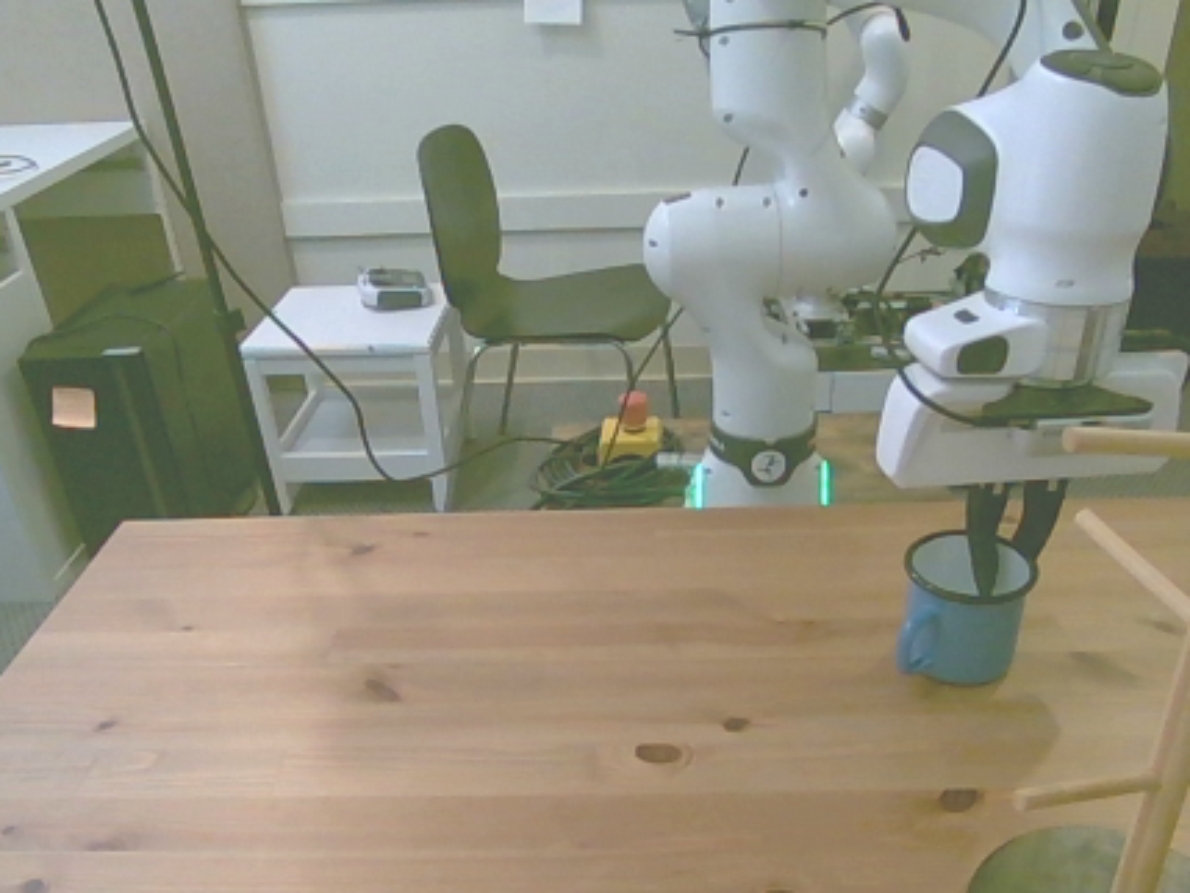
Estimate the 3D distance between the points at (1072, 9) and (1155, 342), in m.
0.245
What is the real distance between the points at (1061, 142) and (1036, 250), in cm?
6.0
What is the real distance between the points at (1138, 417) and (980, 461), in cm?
10.8
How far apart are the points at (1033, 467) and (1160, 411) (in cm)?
8.8
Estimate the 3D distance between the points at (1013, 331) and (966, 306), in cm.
5.1
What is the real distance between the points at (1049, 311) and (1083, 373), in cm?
4.6
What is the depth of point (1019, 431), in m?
0.702
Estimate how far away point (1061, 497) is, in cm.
73.9
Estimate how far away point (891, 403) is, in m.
0.702
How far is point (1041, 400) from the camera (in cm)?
69.6
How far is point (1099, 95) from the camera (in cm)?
58.7
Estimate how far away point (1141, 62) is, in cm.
60.1
